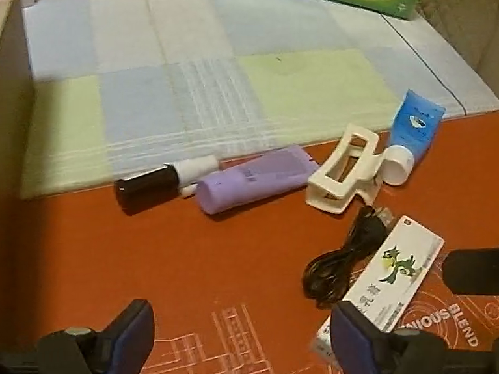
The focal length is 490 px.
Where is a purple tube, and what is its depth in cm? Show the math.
Location: (283, 170)
Opposite edges: (250, 160), (263, 198)
Size in the image = √((263 - 250)² + (198 - 160)²) = 40 px
Real size ≈ 3.2 cm
Depth = focal length · real size / size in the image = 490 · 3.2 / 40 = 39.2 cm
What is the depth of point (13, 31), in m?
0.341
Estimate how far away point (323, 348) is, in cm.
29.6
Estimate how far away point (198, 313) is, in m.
0.319
